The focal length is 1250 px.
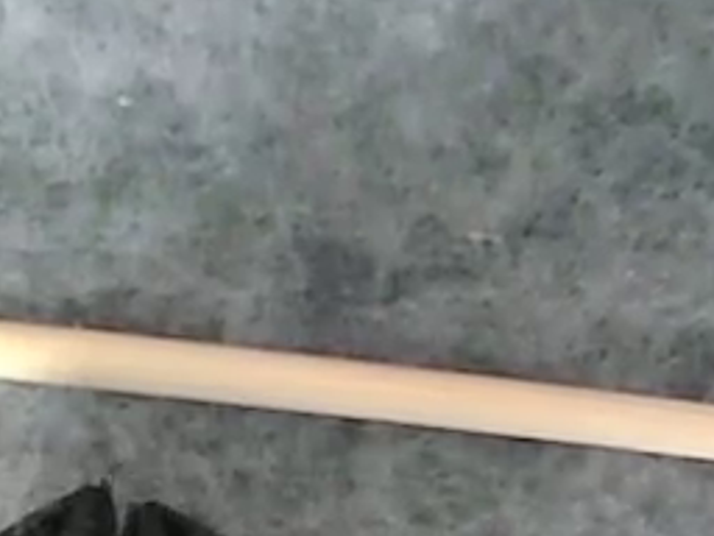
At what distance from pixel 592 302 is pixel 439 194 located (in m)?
0.019

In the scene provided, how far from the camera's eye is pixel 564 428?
12.7cm

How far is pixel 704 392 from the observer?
132mm

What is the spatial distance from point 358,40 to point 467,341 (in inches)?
1.23

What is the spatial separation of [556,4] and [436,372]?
1.45 inches

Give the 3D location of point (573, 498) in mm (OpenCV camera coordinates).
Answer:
(22, 24, 132)

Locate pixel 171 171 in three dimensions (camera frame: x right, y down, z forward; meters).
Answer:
(-0.018, -0.009, 0.120)

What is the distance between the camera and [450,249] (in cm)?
12.5

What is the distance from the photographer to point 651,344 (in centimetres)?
13.0

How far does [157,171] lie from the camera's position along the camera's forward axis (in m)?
0.120

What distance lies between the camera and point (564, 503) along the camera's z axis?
0.433 feet

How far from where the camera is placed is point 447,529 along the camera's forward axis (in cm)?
13.0

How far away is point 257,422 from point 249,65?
0.035 meters

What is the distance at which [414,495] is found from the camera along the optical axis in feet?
0.423

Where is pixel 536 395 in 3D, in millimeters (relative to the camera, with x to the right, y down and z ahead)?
(18, 13, 127)

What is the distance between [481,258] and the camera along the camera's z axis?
12.5 centimetres

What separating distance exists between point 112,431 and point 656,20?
0.214ft

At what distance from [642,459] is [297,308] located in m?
0.039
